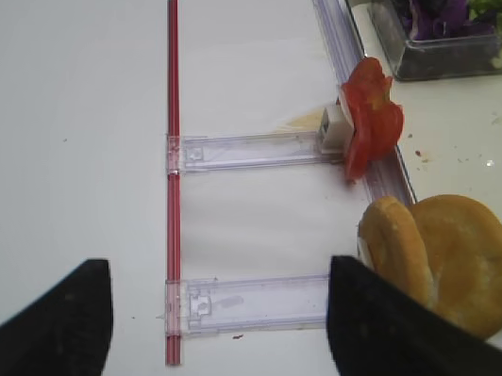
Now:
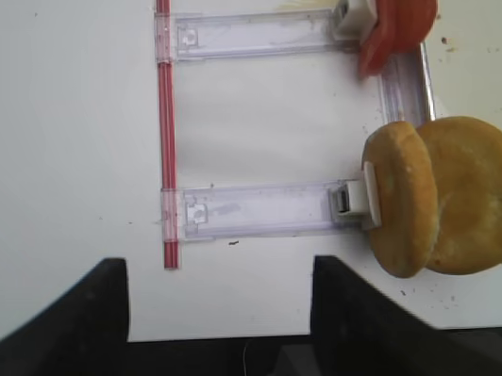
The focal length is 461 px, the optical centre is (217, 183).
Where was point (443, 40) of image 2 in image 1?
[418, 153]
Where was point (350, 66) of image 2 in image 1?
[338, 174]
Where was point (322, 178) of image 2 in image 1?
[322, 270]
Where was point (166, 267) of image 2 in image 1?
[168, 363]
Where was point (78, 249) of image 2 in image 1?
hidden
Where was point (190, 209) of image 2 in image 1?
[193, 301]
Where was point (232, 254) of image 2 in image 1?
[236, 348]
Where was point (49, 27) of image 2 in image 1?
[75, 150]
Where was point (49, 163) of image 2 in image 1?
[61, 261]
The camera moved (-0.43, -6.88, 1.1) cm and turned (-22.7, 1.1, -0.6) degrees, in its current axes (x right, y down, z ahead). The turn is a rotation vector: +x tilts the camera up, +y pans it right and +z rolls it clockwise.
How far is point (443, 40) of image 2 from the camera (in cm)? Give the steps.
Match in image 1: (418, 153)
Lens distortion: small
Without the rotation = (418, 153) rotated by (22.7, -1.1, 0.6) degrees = (431, -42)
Parallax in y = -42 − 40 = -82 px
Pixels from centre = -42 − 183 = -225 px
Depth = (focal length × move down − pixels from centre × move ahead) / parallax = (461 × (-6.88) − (-225) × 1.1) / (-82) = (-3171.68 − (-247.5)) / (-82) = -2924.18 / (-82) = 35.7 cm
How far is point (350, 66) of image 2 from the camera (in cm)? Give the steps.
Match in image 1: (338, 174)
Lens distortion: small
Without the rotation = (338, 174) rotated by (22.7, -1.1, 0.6) degrees = (340, -19)
Parallax in y = -19 − 66 = -85 px
Pixels from centre = -19 − 183 = -202 px
Depth = (focal length × move down − pixels from centre × move ahead) / parallax = (461 × (-6.88) − (-202) × 1.1) / (-85) = (-3171.68 − (-222.2)) / (-85) = -2949.48 / (-85) = 34.7 cm
